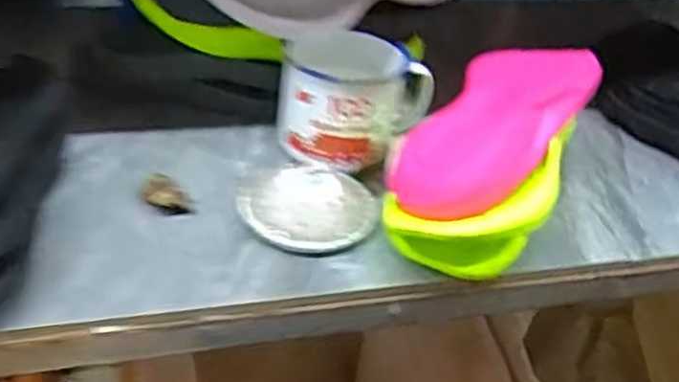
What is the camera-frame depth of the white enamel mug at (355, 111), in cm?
63.2
